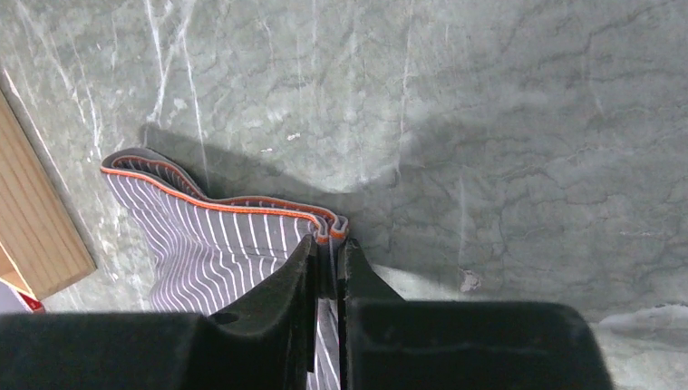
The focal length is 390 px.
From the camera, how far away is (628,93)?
0.273ft

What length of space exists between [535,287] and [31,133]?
1.196 ft

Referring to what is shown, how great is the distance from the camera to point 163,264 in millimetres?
238

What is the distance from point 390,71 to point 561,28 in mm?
44

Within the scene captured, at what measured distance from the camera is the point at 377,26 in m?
0.11

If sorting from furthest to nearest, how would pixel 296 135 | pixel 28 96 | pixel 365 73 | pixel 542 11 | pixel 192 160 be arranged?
1. pixel 28 96
2. pixel 192 160
3. pixel 296 135
4. pixel 365 73
5. pixel 542 11

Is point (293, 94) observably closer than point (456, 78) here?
No

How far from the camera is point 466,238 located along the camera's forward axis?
122mm

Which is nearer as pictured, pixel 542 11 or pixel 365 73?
pixel 542 11

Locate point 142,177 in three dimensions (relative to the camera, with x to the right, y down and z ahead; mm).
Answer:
(-96, -9, 189)

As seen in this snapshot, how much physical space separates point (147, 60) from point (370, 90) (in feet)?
0.39

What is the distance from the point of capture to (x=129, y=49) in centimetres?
18.3

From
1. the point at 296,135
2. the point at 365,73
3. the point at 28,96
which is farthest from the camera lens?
the point at 28,96

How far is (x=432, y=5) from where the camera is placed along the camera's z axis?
9.9 centimetres

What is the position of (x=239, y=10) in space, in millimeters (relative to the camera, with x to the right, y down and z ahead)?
(-36, -63, 135)

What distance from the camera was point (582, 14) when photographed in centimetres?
8.2

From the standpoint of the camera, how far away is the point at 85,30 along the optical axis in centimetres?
19.8

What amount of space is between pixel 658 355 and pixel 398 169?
0.09 metres

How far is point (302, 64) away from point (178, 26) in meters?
0.06

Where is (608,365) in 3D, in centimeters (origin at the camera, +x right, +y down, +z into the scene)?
(7.7, 4.9, 11.2)

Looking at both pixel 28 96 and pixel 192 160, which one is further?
pixel 28 96

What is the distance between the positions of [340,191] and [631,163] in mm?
87

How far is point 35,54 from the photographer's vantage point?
24.3 centimetres
